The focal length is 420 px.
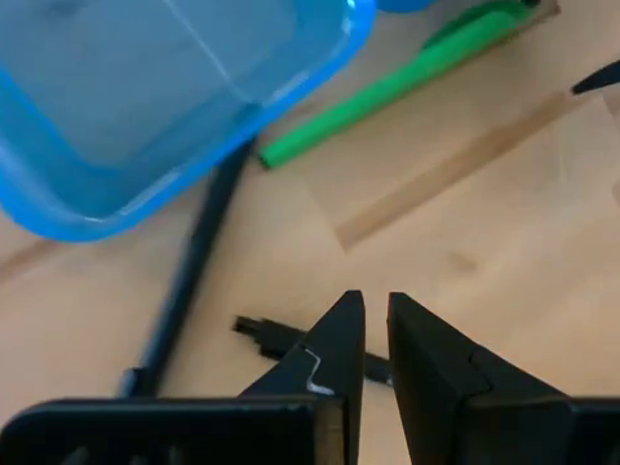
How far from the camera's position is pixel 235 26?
181mm

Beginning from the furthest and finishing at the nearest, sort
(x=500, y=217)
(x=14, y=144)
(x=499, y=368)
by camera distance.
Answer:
(x=500, y=217) > (x=14, y=144) > (x=499, y=368)

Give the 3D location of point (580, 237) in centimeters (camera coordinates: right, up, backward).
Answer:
(14.6, -0.2, -21.6)

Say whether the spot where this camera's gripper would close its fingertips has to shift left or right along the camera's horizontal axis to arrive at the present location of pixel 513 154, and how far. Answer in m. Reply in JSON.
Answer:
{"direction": "right", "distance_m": 0.088}

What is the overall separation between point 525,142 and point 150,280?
0.627ft

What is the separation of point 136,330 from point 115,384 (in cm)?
2.2

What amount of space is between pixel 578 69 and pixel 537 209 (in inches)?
3.06

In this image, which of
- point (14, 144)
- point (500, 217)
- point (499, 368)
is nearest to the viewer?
point (499, 368)

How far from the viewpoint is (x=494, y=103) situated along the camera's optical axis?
208 mm

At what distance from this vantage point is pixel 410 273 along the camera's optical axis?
0.202 metres

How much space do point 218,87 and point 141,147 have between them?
41 millimetres

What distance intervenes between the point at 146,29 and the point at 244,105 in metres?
0.048

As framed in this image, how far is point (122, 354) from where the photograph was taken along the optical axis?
0.168 meters

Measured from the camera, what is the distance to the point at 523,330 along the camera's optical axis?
20.6 centimetres

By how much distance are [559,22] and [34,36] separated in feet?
0.794

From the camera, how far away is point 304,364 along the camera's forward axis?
0.067 m

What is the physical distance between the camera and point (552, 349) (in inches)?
8.18

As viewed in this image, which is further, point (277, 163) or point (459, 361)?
point (277, 163)

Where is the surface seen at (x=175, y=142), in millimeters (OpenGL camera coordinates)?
(-54, 36, -174)

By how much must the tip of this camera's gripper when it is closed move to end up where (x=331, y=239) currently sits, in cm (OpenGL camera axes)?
(-0.7, 1.7, -8.4)

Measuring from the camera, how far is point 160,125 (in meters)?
0.173

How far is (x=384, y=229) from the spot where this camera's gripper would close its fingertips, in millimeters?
96

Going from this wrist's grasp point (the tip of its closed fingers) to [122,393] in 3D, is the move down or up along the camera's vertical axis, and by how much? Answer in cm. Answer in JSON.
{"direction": "down", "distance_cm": 4.2}

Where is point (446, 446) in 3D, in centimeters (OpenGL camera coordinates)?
(2.1, -3.3, -6.2)

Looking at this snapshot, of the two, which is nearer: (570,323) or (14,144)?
(14,144)

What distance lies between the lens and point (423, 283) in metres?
0.204

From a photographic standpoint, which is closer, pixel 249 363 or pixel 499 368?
pixel 499 368
